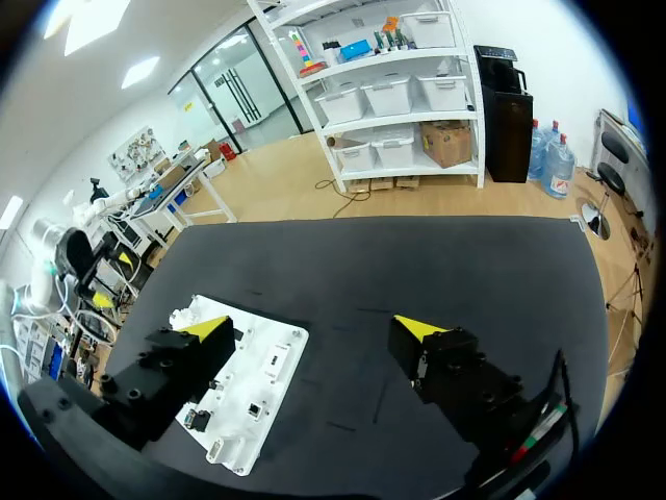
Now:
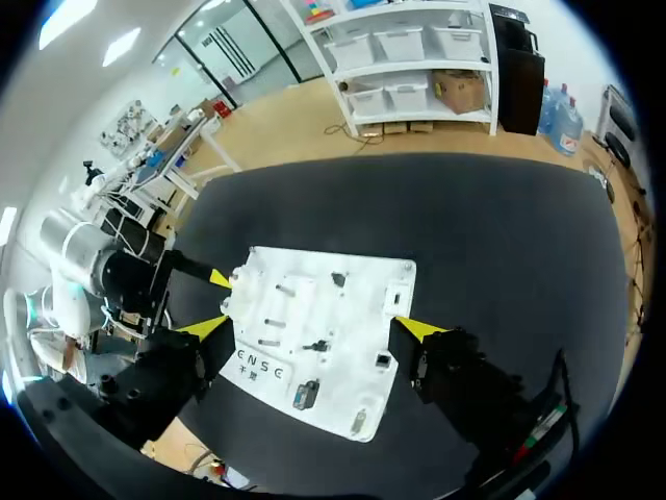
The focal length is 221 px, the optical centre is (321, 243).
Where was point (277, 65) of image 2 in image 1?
[282, 113]
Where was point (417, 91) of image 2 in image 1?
[403, 145]
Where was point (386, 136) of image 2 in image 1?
[373, 193]
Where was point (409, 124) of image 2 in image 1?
[395, 180]
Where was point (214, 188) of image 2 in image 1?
[188, 236]
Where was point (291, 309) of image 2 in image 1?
hidden
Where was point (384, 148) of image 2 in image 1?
[368, 206]
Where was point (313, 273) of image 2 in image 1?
hidden
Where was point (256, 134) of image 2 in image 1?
[254, 182]
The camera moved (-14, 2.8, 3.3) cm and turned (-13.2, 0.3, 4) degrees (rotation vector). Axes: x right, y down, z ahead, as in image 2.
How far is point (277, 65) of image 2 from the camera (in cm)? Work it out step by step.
Match in image 1: (282, 113)
Lens distortion: too large to triangulate
Depth by eye ≈ 229.9 cm
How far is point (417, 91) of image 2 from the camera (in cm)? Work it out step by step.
Match in image 1: (403, 145)
Lens distortion: too large to triangulate
Depth by eye ≈ 107.1 cm
